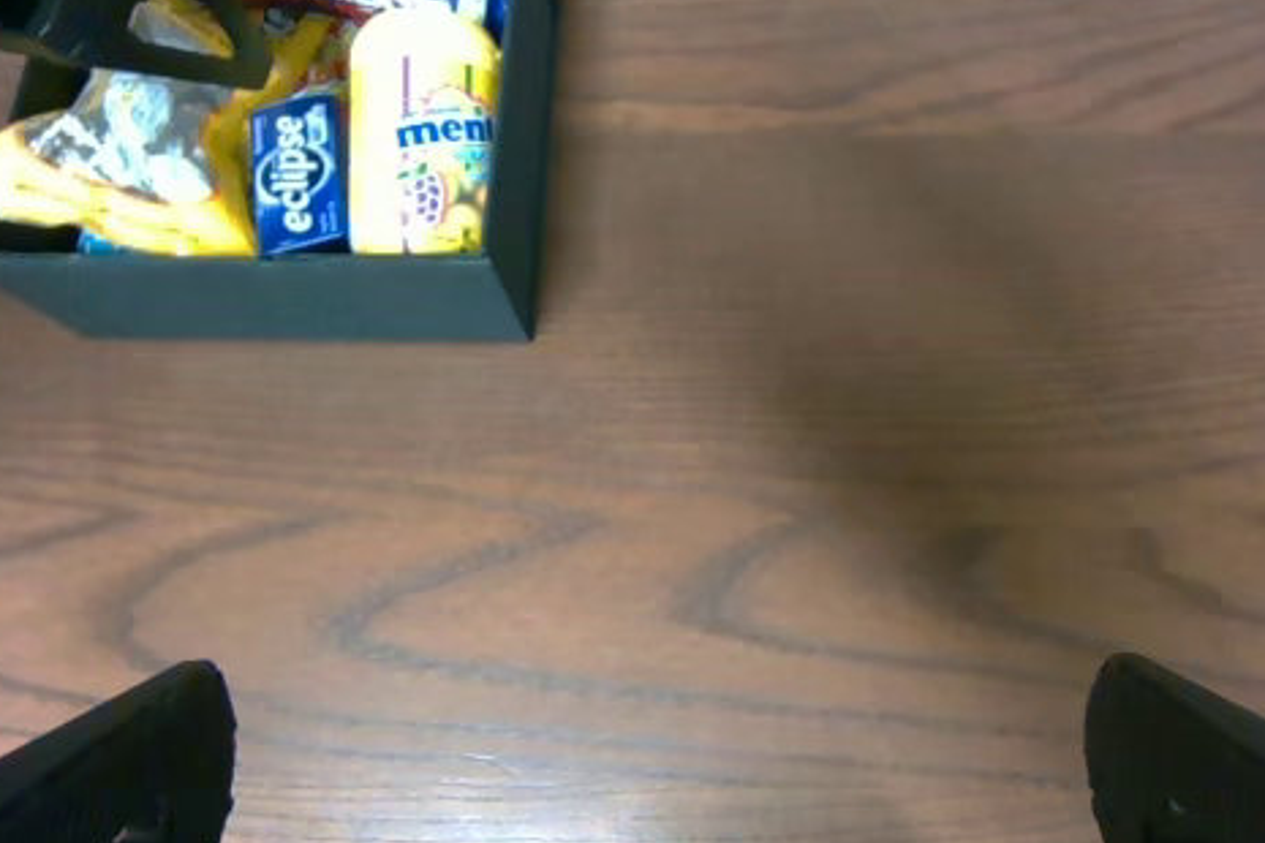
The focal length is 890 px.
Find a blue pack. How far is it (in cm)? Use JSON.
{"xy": [295, 126], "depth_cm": 35.6}
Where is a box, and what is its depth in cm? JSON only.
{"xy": [303, 297], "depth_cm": 34.2}
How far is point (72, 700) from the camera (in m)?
0.34
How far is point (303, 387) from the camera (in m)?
0.38
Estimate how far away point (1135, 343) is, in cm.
36.3
